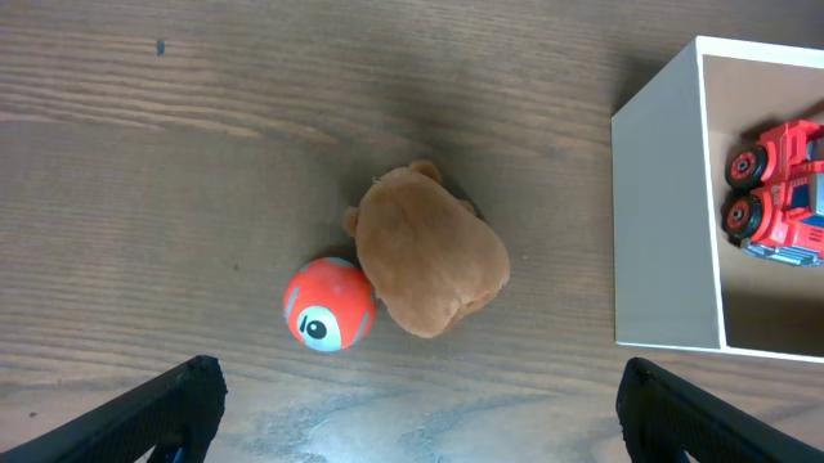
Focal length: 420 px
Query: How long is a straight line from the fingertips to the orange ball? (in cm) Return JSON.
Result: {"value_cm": 16}
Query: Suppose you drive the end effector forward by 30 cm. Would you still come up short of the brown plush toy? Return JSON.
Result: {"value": false}
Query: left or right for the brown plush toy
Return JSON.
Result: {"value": "right"}
